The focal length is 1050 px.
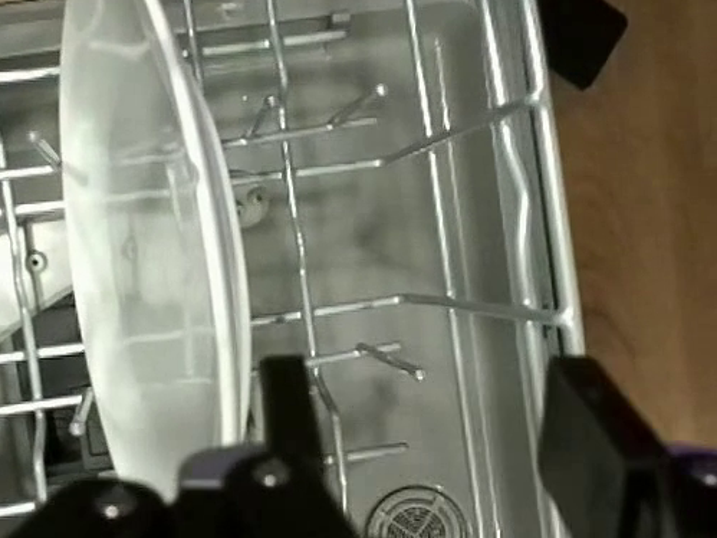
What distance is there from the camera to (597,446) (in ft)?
0.490

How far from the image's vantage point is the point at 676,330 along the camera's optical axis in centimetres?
100.0

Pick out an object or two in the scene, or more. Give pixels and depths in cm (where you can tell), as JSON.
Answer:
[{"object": "white plate", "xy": [138, 210]}, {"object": "metal side rail", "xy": [539, 97], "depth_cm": 28.9}]

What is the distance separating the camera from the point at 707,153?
1.005 meters

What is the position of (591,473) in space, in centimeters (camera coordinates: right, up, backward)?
(3.3, -2.9, -15.2)

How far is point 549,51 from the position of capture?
0.939 meters

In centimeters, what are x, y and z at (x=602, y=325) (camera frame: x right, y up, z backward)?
(22.0, -5.3, -99.0)

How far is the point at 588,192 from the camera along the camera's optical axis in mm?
989

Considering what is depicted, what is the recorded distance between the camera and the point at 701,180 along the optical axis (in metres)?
1.004

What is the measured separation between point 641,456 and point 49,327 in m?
0.347

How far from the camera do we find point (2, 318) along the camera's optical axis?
42.8 centimetres

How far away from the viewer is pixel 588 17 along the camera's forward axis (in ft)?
3.116

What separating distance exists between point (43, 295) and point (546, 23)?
0.622m
